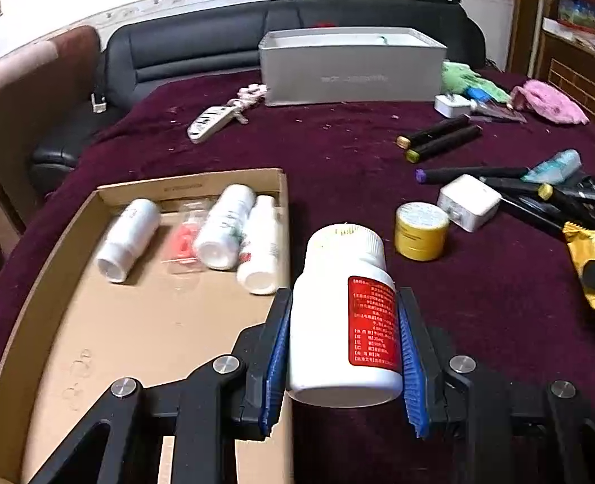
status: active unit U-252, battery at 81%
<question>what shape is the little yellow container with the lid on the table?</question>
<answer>it's a short, round cylinder.</answer>
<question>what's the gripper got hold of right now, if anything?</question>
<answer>it's holding a white plastic bottle with a red label.</answer>
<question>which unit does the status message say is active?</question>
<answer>unit U-252</answer>
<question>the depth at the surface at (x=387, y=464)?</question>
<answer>159 mm.</answer>
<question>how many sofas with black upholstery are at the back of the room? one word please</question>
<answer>one</answer>
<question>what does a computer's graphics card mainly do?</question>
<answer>it renders the images and video that get shown on the screen.</answer>
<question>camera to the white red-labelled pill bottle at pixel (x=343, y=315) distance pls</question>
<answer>96 mm.</answer>
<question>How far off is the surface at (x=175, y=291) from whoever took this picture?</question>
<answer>260 mm.</answer>
